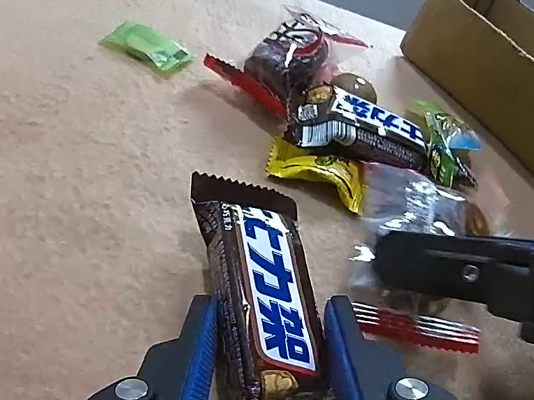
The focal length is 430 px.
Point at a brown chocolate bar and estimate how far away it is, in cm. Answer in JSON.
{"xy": [273, 355], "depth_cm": 10.2}
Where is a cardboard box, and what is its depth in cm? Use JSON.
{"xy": [502, 62], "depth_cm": 22.8}
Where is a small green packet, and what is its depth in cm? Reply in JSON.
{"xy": [138, 40], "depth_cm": 20.0}
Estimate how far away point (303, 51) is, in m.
0.187
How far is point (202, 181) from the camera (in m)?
0.131
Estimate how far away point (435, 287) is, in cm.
11.9
